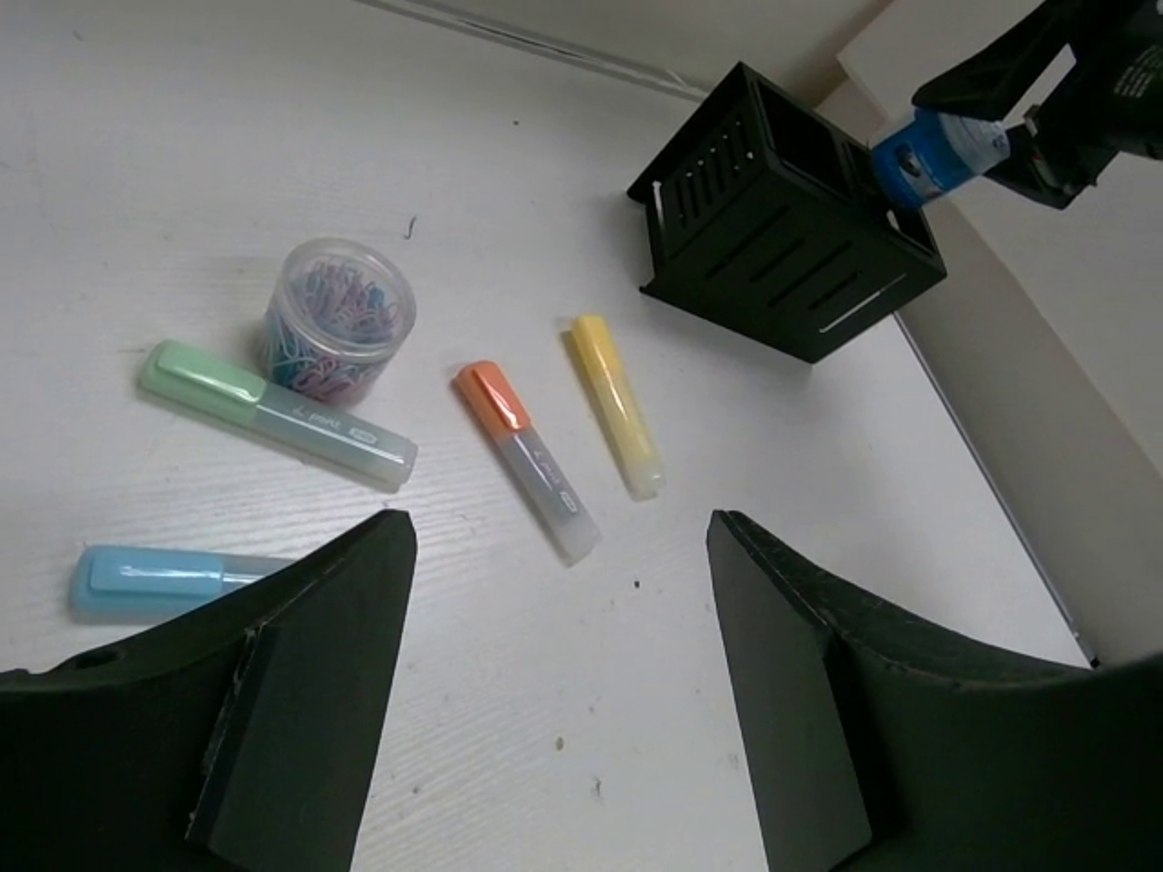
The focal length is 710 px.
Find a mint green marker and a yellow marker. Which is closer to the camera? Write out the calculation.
Mint green marker: pixel (178, 373), depth ≈ 29.1 cm
Yellow marker: pixel (604, 367), depth ≈ 43.8 cm
Comparison: 29.1 < 43.8
Closer: mint green marker
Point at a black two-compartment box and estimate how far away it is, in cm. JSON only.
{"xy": [782, 244], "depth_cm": 48.5}
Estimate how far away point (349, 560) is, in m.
0.112
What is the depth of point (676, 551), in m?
0.425
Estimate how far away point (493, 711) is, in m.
0.317
